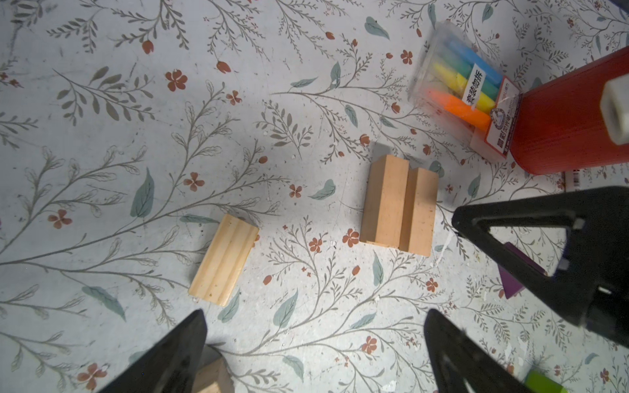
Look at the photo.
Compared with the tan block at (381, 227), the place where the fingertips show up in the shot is lower.
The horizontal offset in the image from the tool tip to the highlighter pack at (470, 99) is 17.7 centimeters to the right.
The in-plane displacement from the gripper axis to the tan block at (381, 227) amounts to 5.9 centimeters to the right and 2.0 centimeters down.
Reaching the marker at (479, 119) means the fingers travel 19.2 centimeters to the right, 4.8 centimeters up and 20.1 centimeters forward.
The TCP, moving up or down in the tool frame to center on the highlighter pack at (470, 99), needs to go 6.8 centimeters up.
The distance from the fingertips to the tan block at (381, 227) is 11.7 centimeters.
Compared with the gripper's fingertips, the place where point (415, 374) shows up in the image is lower.
